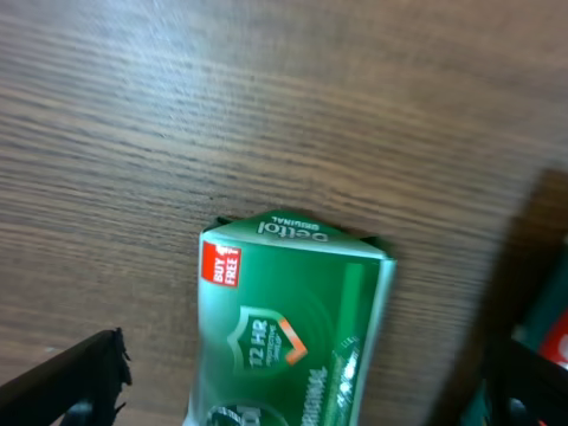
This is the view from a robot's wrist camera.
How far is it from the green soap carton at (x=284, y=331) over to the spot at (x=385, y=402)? Approximately 67 mm.
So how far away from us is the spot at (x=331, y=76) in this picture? It's about 123 mm away.
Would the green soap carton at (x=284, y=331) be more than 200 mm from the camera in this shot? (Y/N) N
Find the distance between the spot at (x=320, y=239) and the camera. It's about 115 mm away.
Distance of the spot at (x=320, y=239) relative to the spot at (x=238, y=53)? Straight line: 65 mm.
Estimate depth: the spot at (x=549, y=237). Somewhere near 127 mm.
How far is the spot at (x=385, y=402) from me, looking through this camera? The camera is 146 mm from the spot at (x=385, y=402).
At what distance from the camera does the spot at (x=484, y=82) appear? About 119 mm from the camera.
